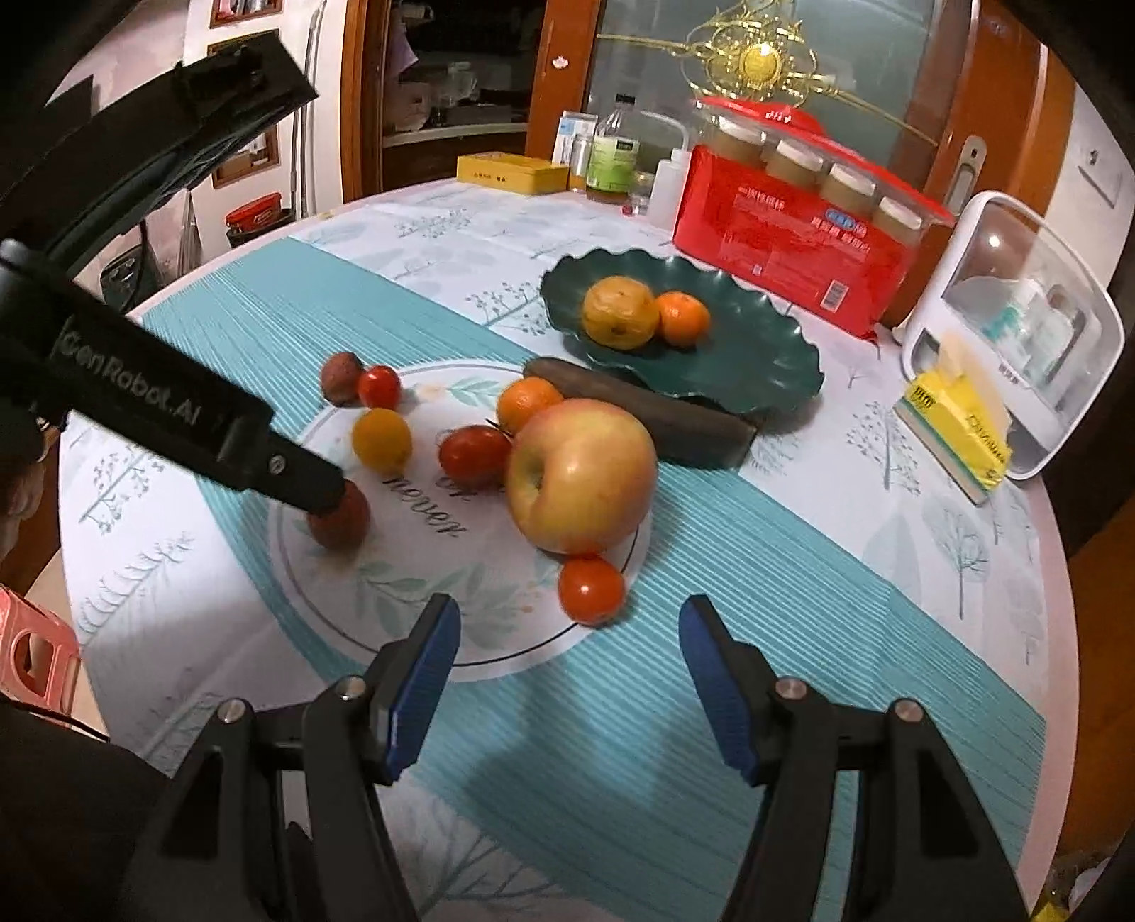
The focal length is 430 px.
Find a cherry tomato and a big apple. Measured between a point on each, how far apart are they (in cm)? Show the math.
Cherry tomato: at (589, 587), depth ≈ 16.8 cm
Big apple: at (581, 475), depth ≈ 15.2 cm
Offset across the image ≈ 4.4 cm
Depth offset = 16.8 - 15.2 = 1.6 cm
Distance = sqrt(offset across the image^2 + depth offset^2) = sqrt(4.4^2 + 1.6^2) = 4.7 cm
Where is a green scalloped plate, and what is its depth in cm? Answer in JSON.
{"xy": [754, 363], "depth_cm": 32.1}
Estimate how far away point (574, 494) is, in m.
0.153
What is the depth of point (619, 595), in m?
0.169
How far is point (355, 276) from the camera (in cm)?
34.6
